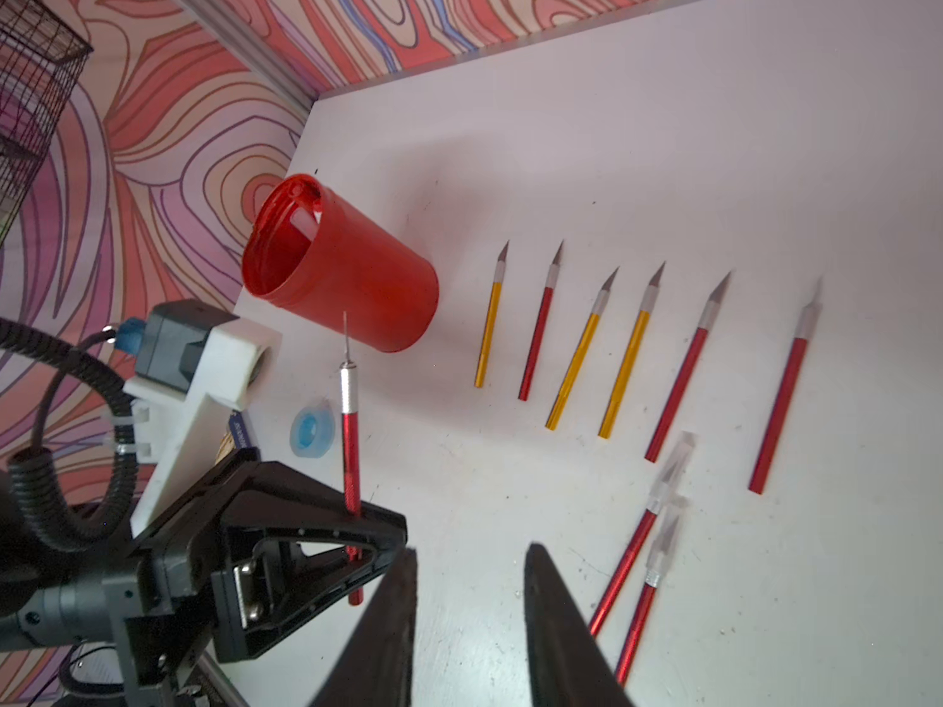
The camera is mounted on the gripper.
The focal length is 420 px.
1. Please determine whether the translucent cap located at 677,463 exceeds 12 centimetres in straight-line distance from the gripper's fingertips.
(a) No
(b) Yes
(b)
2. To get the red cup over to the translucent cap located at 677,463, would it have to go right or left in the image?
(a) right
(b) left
(a)
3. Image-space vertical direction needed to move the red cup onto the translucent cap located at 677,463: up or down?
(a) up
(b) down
(b)
